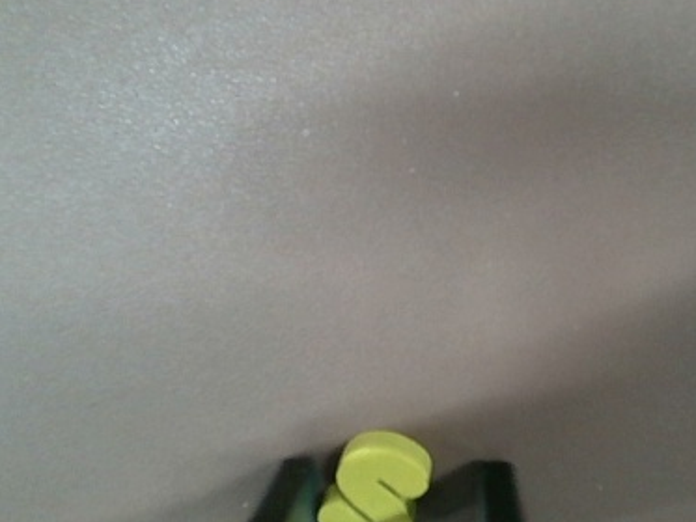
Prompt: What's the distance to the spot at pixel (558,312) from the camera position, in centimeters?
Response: 14.5 cm

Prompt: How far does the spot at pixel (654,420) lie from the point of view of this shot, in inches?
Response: 5.8 in

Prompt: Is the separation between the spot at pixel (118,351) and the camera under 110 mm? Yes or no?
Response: no

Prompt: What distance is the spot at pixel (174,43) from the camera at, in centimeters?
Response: 14.6 cm

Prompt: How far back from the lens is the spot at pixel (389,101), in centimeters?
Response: 14.2 cm

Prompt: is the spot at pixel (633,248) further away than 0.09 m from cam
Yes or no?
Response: yes

